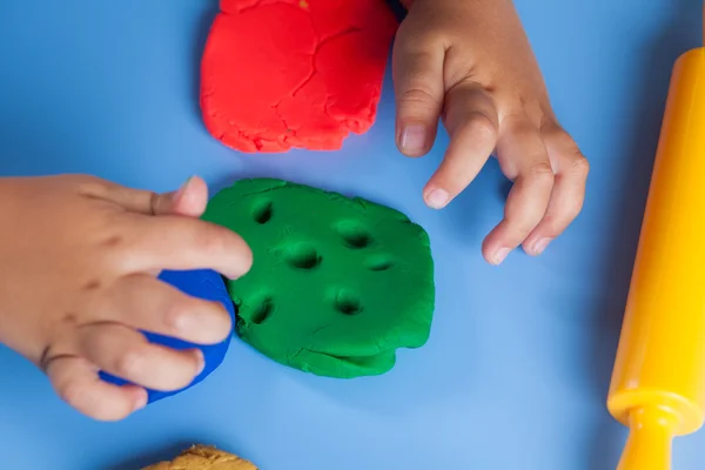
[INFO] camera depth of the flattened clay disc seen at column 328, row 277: 42.9 centimetres
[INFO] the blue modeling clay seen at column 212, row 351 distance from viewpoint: 40.5 centimetres
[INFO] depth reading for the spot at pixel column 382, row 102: 48.7 centimetres
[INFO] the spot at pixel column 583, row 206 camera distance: 46.9 centimetres
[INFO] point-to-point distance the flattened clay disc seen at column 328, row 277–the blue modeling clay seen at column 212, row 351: 5.1 centimetres
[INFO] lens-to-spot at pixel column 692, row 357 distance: 40.5 centimetres
